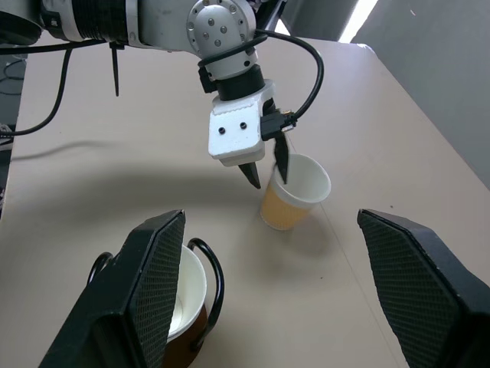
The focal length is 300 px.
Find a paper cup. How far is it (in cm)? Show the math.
Position in the image: (286, 205)
Opposite edges: (262, 216), (319, 165)
Apparent size = sqrt((319 - 262)^2 + (216 - 165)^2) = 76 px
True size: about 9.8 cm
Depth = focal length * true size / apparent size = 300 * 9.8 / 76 = 38.7 cm
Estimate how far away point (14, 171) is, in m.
0.357
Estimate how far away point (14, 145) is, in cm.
37.8
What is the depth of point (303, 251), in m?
0.397
